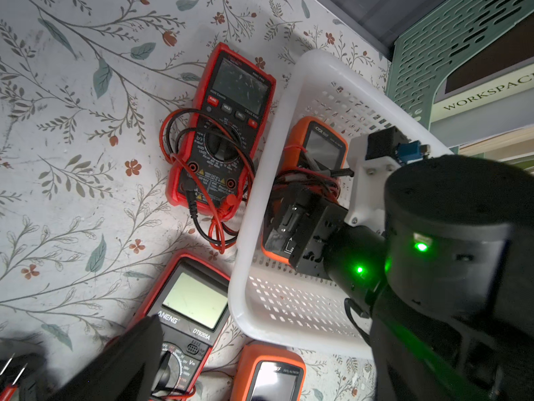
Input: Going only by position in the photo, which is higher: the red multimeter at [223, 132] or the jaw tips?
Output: the red multimeter at [223, 132]
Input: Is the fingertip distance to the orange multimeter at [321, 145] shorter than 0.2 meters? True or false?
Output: false
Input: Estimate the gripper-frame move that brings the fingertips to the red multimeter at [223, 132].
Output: left: 0.039 meters / up: 0.043 meters / forward: 0.168 meters
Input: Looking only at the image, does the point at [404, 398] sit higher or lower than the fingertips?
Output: lower
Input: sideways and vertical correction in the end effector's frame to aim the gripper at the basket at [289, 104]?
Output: right: 0.024 meters / up: 0.068 meters
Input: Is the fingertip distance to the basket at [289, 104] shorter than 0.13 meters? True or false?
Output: false
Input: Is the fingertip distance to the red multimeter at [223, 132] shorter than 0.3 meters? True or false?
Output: true
